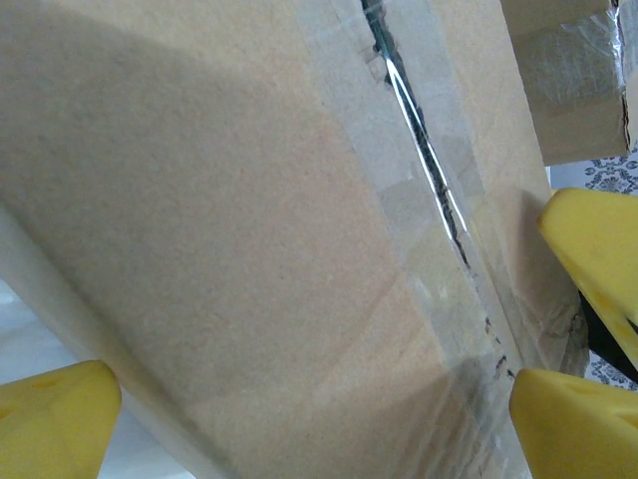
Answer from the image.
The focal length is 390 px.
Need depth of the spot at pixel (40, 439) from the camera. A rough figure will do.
Approximately 3 in.
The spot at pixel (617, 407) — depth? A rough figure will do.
I'd say 3 in.
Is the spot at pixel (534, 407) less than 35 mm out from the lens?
No
